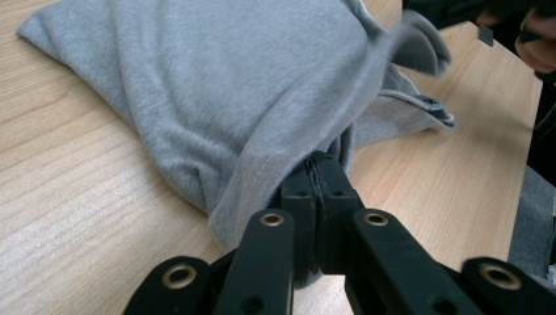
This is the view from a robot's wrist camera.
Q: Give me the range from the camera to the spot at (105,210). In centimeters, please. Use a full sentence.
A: The spot at (105,210) sits 13.4 centimeters from the camera.
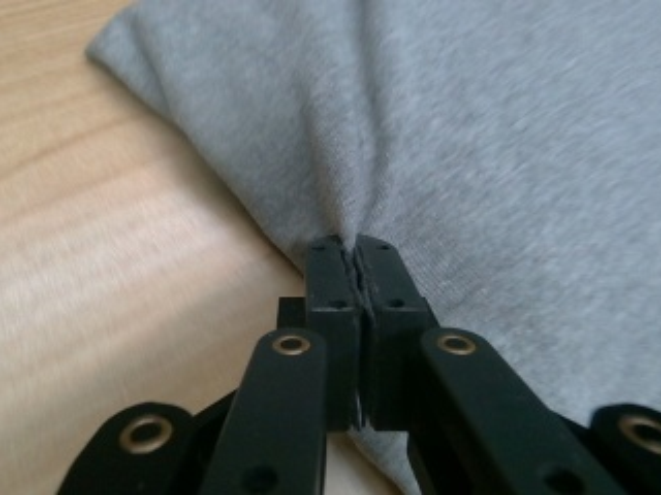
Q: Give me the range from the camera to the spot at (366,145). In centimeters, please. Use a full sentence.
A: The spot at (366,145) sits 12.4 centimeters from the camera.
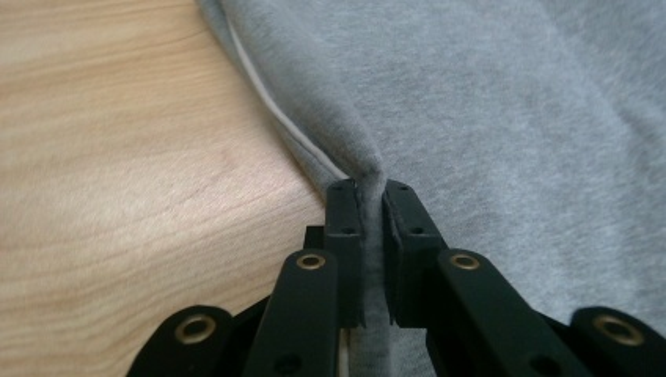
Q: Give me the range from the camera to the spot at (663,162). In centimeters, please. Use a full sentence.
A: The spot at (663,162) sits 12.5 centimeters from the camera.
